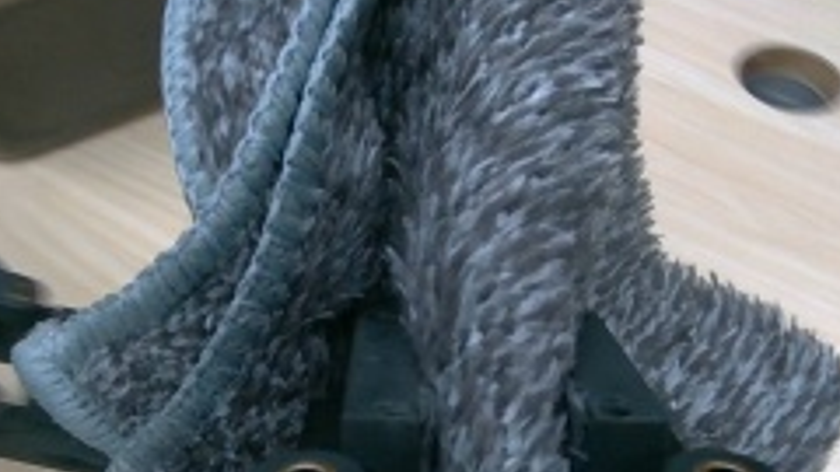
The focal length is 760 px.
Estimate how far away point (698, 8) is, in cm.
38.9
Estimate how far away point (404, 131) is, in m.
0.092
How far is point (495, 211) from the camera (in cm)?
8.6
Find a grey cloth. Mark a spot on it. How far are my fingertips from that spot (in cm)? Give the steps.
Where the fingertips would meet: at (464, 351), depth ≈ 11.2 cm
Grey cloth: at (505, 204), depth ≈ 8.6 cm
Forward = object depth - fingertip depth = 8.6 - 11.2 = -2.6 cm
Right of the fingertips ≈ 0.3 cm
Down from the fingertips ≈ -1.8 cm
Distance = √(forward² + right² + down²) = √((-2.6)² + 0.3² + (-1.8)²) = 3.2 cm
